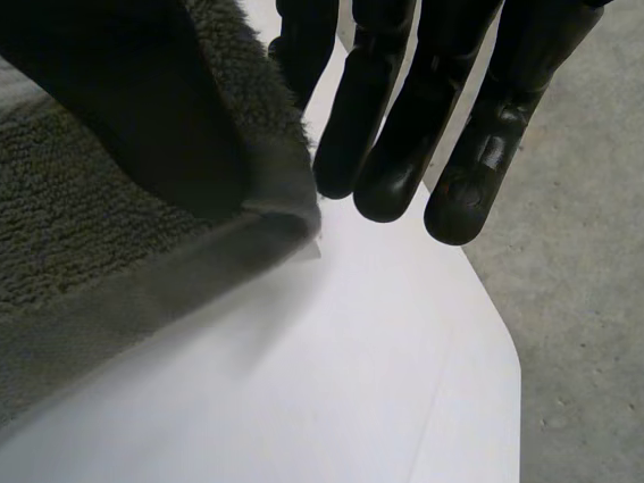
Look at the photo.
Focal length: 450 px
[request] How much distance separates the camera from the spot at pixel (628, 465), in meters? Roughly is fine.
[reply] Around 0.54 meters.
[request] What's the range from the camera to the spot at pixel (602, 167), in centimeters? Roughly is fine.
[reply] It's about 46 centimeters away.
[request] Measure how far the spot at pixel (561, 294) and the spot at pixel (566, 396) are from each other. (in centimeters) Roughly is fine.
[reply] Roughly 13 centimeters.
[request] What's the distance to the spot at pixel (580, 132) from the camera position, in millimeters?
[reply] 458 millimeters or so.
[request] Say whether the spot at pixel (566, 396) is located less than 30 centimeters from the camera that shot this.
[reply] no
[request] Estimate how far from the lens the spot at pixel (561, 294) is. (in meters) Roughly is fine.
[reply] I'd estimate 0.51 meters.
